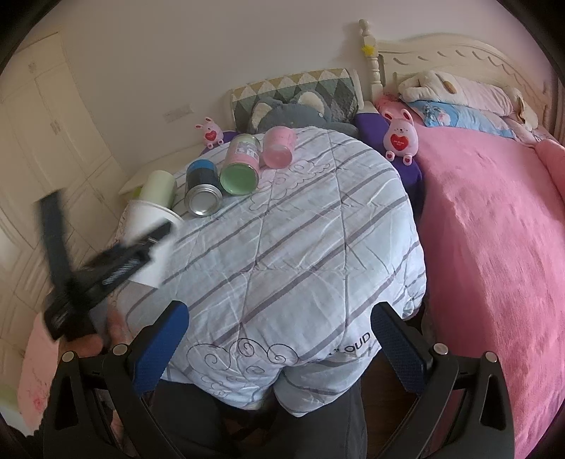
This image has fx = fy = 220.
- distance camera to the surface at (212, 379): 21.9 cm.
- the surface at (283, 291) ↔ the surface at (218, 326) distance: 8.1 cm.
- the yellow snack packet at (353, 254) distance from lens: Not in view.
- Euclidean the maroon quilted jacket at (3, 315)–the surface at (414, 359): No maroon quilted jacket visible.
